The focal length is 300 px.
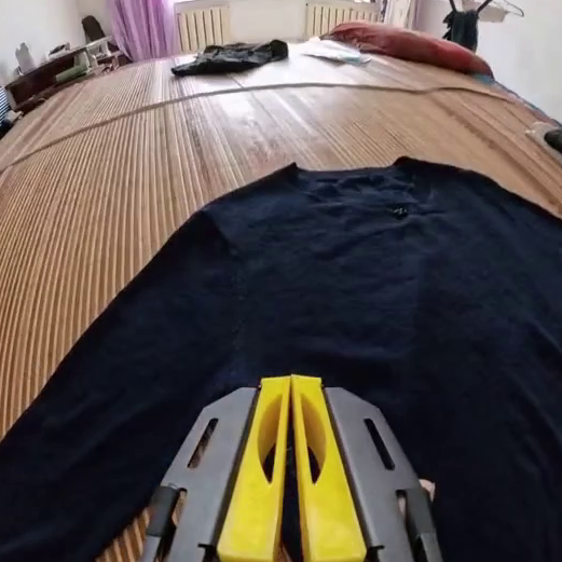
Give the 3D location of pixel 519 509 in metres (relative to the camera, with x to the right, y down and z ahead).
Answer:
(0.264, 0.220, 0.198)

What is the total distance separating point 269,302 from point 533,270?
455 millimetres

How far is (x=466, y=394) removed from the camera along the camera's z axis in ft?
0.945

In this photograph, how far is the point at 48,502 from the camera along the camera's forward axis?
20.0 centimetres

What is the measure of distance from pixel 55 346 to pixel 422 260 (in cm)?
51.2

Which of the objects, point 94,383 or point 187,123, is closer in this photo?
point 94,383

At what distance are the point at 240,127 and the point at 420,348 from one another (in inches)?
24.48

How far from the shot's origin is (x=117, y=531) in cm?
19.5

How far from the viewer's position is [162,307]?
1.189ft

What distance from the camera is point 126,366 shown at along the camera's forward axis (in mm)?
309

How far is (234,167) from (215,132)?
18.6 cm

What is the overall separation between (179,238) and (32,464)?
0.353 m

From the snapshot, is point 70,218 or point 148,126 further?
point 148,126

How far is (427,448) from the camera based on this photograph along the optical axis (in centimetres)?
25.0

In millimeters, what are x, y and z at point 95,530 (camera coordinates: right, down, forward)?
(-189, 225, 192)

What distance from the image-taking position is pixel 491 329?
0.345 m

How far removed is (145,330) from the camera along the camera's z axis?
34.0cm

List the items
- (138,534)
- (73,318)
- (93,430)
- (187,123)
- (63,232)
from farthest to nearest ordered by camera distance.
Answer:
1. (187,123)
2. (63,232)
3. (73,318)
4. (93,430)
5. (138,534)

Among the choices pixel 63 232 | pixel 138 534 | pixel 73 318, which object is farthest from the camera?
pixel 63 232

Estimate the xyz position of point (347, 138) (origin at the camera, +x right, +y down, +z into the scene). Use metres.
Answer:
(0.144, -0.325, 0.659)

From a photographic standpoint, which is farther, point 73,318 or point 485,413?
point 73,318

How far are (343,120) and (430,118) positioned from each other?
0.957ft

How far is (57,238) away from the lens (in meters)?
0.471
